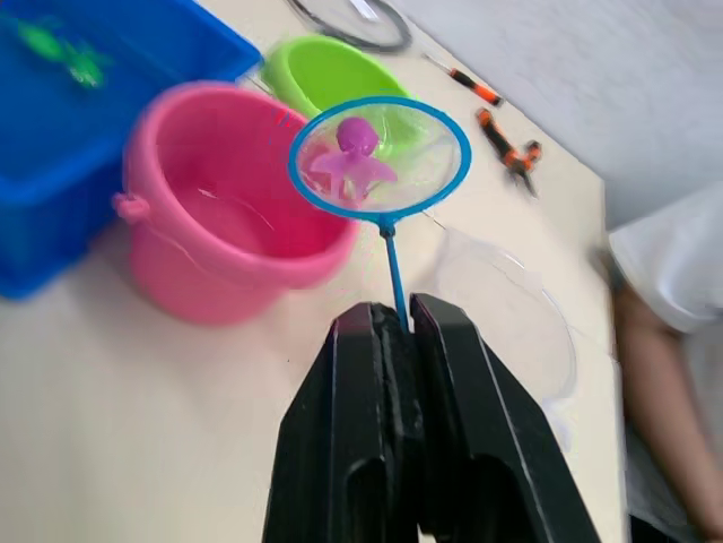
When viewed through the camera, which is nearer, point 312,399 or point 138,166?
point 312,399

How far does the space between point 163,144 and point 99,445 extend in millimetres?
149

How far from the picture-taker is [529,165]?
59.4 centimetres

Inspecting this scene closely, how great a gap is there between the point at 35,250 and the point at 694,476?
0.648m

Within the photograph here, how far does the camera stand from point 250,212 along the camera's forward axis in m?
0.292

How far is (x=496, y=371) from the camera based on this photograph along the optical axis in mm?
67

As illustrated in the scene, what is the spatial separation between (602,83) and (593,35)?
0.074 metres

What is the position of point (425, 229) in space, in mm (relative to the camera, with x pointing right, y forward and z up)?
(58, 402, 37)

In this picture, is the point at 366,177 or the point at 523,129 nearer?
the point at 366,177

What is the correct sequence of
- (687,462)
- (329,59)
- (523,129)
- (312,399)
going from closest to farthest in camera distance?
(312,399), (329,59), (687,462), (523,129)

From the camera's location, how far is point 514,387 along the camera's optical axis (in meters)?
0.066

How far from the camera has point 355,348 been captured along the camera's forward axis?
0.232ft

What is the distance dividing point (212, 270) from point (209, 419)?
0.300 feet

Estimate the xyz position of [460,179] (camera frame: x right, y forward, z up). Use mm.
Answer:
(38, 172, 35)

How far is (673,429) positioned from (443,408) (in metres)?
0.596

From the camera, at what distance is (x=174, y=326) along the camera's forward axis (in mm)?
253

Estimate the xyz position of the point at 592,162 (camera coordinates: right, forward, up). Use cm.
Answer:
(40.5, 77.3, 18.9)

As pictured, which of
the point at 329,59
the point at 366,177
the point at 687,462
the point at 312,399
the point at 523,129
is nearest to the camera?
the point at 312,399

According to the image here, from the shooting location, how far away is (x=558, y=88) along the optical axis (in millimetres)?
719

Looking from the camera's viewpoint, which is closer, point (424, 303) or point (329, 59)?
point (424, 303)

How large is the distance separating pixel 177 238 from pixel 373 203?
83mm

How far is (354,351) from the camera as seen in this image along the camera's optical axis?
0.070 meters

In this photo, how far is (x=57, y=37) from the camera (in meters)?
0.302
